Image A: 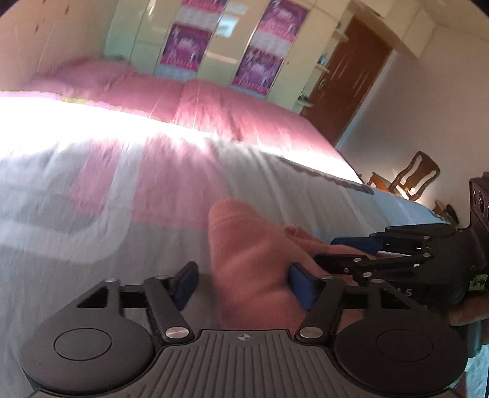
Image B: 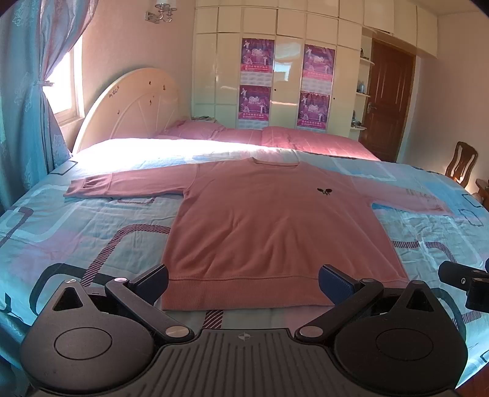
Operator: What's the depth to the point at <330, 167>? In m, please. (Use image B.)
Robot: 0.770 metres
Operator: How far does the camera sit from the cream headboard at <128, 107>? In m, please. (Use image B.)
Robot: 1.271 metres
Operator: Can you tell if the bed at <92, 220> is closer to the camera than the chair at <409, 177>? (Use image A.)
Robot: yep
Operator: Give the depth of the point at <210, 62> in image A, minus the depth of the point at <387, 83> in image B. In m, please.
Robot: -0.638 metres
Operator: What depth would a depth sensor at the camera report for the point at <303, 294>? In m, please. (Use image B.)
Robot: 0.334 metres
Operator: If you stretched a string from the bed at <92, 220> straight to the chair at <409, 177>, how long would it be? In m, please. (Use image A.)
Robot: 2.867 metres
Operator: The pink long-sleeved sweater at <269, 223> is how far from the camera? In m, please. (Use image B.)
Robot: 0.479 metres
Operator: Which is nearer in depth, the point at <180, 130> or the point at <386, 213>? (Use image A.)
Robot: the point at <180, 130>
